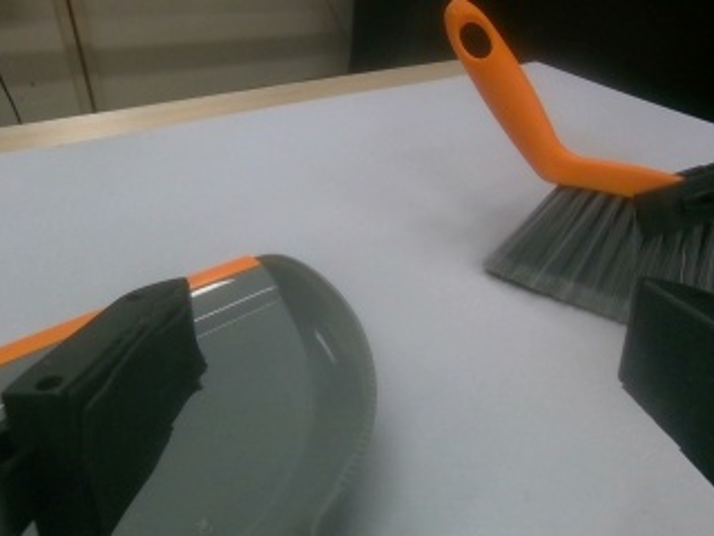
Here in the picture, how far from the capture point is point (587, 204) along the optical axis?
26.0cm

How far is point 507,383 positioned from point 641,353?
0.453ft

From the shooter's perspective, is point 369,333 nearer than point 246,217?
Yes

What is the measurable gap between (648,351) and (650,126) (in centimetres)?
53.3

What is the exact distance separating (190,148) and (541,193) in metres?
0.265

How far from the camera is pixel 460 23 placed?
252 millimetres

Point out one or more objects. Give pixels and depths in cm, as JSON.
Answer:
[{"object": "bristles", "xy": [603, 240], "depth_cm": 25.7}, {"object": "pan", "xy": [257, 378], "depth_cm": 20.2}]

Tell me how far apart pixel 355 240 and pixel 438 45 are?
1270mm

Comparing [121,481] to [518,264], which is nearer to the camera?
[121,481]

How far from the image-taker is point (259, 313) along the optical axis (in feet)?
0.747

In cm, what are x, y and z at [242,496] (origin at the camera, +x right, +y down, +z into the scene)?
(-3.9, 7.7, 16.4)

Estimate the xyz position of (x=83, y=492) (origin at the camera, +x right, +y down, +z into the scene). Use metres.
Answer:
(-0.034, 0.028, 0.061)

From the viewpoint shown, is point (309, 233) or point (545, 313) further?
point (309, 233)

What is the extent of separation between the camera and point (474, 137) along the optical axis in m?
0.438

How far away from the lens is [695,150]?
0.467 m

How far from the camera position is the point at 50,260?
0.251 m

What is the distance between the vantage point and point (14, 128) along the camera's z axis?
400mm

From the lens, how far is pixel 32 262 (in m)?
0.248
